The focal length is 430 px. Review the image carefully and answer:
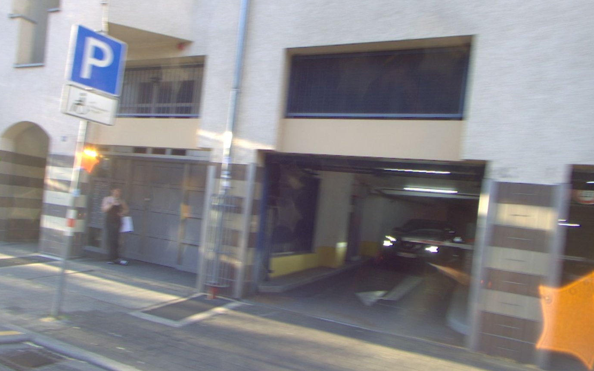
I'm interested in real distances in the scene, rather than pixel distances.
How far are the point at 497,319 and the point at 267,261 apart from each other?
12.7 ft

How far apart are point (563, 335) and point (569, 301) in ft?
13.1

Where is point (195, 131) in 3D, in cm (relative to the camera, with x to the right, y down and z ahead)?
(-176, -90, 730)

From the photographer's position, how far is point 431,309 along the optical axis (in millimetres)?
7797

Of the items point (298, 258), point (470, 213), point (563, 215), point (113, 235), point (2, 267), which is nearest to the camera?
point (563, 215)

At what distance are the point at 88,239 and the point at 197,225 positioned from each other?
125 inches

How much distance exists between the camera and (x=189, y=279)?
7.81 m

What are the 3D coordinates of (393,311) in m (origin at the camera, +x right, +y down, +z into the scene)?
(1.60, 2.03, 7.09)

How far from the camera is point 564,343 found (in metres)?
6.38

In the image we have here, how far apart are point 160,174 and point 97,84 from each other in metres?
4.61

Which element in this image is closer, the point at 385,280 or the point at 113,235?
the point at 113,235

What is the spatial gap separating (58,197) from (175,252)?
2.56 meters

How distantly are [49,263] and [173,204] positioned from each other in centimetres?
263

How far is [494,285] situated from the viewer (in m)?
5.23

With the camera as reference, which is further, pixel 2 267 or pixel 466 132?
pixel 2 267

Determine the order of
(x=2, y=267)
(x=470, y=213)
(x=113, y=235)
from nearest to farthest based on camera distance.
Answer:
1. (x=2, y=267)
2. (x=113, y=235)
3. (x=470, y=213)

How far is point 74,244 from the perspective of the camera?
817 centimetres

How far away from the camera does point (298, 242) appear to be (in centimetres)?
970

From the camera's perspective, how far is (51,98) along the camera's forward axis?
848 cm

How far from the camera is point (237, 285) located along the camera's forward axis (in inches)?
253

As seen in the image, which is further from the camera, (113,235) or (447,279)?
(447,279)

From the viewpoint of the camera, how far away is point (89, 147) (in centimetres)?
836

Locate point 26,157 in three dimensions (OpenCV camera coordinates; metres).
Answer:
(-6.57, -0.67, 9.88)
